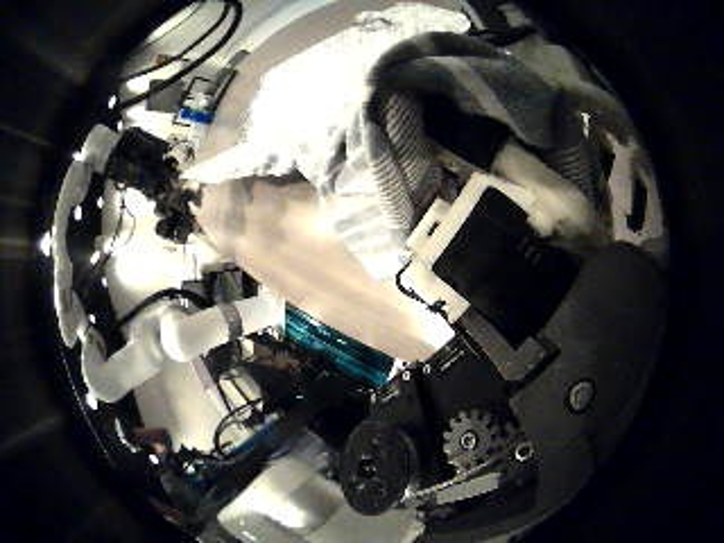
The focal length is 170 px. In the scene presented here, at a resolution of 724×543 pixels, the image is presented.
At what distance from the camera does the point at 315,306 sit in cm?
27.7

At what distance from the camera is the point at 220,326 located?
1.033 ft

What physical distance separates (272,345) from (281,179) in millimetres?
469

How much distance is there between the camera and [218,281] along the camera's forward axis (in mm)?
1364

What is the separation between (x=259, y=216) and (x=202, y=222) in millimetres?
562

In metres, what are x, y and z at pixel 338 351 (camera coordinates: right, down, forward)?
(-0.043, 0.206, 0.387)

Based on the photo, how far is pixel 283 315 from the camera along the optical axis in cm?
45.4

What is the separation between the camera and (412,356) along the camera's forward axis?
8.03 inches

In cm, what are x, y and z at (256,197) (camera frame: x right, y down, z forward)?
(-22.3, -15.6, 33.3)

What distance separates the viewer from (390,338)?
0.713 feet

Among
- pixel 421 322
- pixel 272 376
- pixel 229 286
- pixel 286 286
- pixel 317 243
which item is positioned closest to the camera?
pixel 421 322

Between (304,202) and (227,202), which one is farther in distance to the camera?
(227,202)

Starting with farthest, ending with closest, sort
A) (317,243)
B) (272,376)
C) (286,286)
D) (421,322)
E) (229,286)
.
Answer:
(229,286) → (272,376) → (286,286) → (317,243) → (421,322)

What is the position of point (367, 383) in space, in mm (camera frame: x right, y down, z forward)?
(28, 276, 355)

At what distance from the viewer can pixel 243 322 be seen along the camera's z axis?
14.47 inches

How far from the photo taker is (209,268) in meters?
1.346

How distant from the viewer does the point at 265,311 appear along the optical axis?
43.5 centimetres

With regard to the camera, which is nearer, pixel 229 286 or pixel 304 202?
pixel 304 202

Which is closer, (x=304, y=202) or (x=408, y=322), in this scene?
(x=408, y=322)

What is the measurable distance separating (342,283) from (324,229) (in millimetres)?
85

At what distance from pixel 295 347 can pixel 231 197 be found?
477mm

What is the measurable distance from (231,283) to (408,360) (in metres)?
1.532
